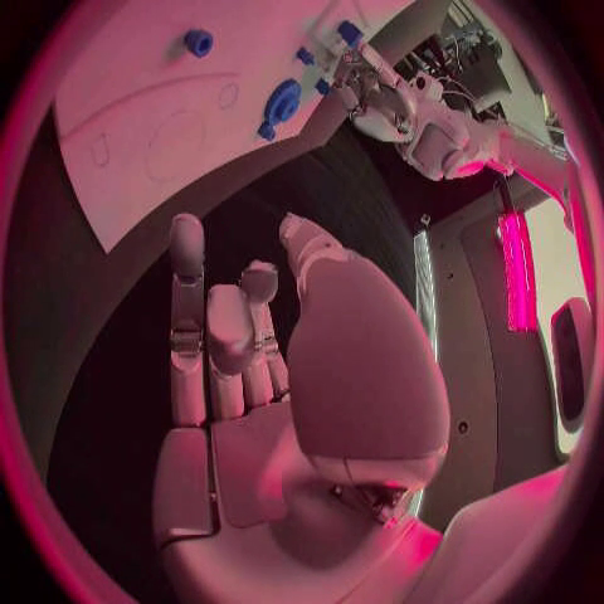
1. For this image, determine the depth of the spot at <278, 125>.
22.5 cm
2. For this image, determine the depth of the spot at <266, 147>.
26.3 cm
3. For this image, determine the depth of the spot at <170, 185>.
13.3 cm
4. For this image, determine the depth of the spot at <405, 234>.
193.0 cm
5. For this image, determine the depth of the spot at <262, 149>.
25.5 cm
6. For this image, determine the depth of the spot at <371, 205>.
153.2 cm
